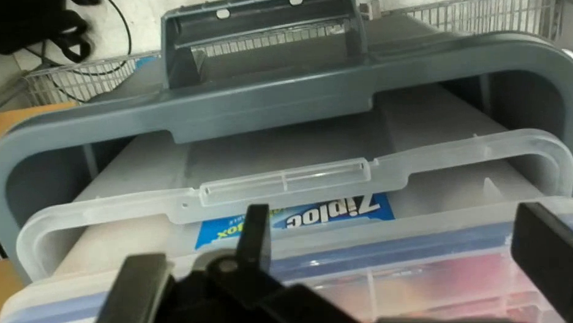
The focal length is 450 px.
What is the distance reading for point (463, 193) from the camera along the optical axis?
0.29m

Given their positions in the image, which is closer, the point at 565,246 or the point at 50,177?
the point at 565,246

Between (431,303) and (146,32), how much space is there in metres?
1.14

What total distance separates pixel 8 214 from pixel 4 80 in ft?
3.39

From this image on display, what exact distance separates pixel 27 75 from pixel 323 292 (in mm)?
1189

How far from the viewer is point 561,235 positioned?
130mm

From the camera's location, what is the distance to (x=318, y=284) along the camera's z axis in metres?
0.26

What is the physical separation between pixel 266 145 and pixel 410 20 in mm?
212

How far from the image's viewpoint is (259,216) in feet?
0.47

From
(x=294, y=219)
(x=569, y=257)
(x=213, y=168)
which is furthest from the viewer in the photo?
(x=213, y=168)

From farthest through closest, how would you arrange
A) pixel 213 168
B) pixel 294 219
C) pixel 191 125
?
1. pixel 213 168
2. pixel 294 219
3. pixel 191 125

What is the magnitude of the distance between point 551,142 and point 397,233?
0.12 metres

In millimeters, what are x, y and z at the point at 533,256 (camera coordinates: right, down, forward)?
(82, 31, 143)

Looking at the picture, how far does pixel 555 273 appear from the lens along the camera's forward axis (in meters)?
0.13

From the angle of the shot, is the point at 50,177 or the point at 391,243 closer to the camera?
the point at 391,243

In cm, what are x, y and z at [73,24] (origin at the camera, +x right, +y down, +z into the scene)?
(-52.2, -33.5, 114.7)

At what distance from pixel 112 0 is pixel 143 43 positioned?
0.12 metres

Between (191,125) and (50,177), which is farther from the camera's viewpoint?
(50,177)

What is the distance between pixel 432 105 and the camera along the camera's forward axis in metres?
0.39

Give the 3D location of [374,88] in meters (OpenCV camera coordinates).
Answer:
(0.054, -0.044, 0.270)

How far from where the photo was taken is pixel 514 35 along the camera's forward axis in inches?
10.40

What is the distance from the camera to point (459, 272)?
26.3 centimetres

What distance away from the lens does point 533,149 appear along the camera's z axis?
0.28 metres
